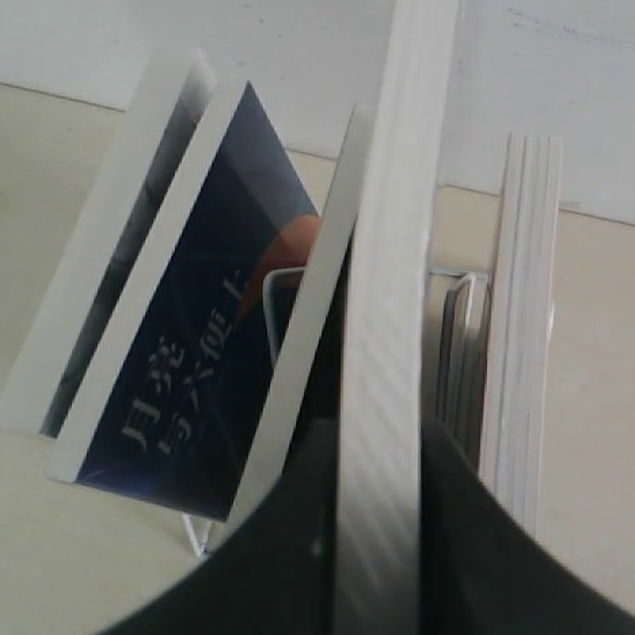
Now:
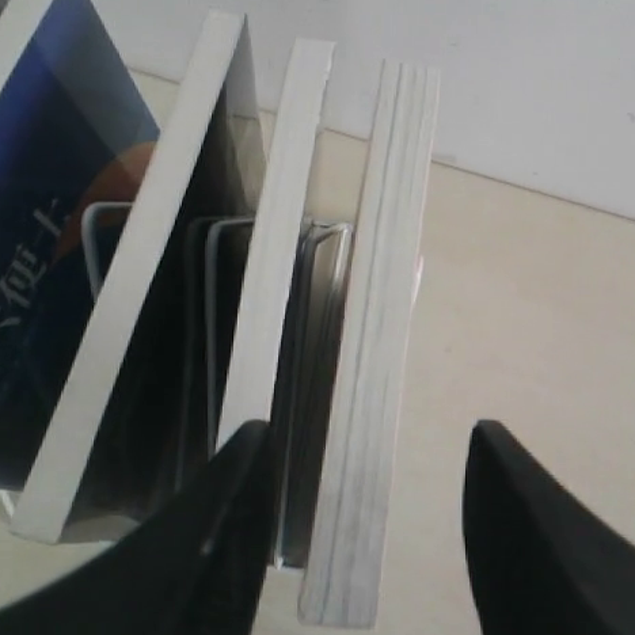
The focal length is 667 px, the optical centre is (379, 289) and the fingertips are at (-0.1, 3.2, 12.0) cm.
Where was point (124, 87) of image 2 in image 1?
[285, 172]
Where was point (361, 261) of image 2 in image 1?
[499, 312]
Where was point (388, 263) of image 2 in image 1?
[524, 312]
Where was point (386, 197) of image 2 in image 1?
[519, 252]
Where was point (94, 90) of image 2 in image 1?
[264, 178]
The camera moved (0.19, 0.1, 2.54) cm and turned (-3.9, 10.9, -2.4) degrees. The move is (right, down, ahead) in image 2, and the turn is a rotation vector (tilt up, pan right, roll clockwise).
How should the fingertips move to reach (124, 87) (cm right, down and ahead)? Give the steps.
In image 1: (285, 172)
Lens distortion: small
With the camera's turn undone = (285, 172) rotated by (3.9, -10.9, 2.4) degrees = (154, 111)
Shift in x = 154 - 124 = 30 px
Pixels from centre = 154 - 379 = -225 px
Depth = (focal length * move right - pixels from centre * move ahead) / shift = (667 * 0.19 - (-225) * 2.54) / 30 = (126.73 - (-571.5)) / 30 = 698.23 / 30 = 23.3 cm
Right of the camera = (x - centre x) * depth / focal length = (124 - 379) * 23.3 / 667 = -8.9 cm
Down from the camera = (y - centre y) * depth / focal length = (87 - 289) * 23.3 / 667 = -7.1 cm
From the fingertips = (right, down, depth) - fingertips = (-8.9, -7.1, 23.3) - (-0.1, 3.2, 12.0) = (-8.8, -10.3, 11.3) cm
Between the fingers? no
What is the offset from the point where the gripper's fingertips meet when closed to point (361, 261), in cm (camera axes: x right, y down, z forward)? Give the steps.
In image 1: (499, 312)
Lens distortion: small, but the parallax is too slight for a reliable depth
Depth by eye ~ 16.5 cm
Right of the camera = (x - centre x) * depth / focal length = (361 - 379) * 16.5 / 667 = -0.4 cm
Down from the camera = (y - centre y) * depth / focal length = (261 - 289) * 16.5 / 667 = -0.7 cm
From the fingertips = (right, down, depth) - fingertips = (-0.4, -0.7, 16.5) - (-0.1, 3.2, 12.0) = (-0.3, -3.9, 4.5) cm
Between the fingers? no
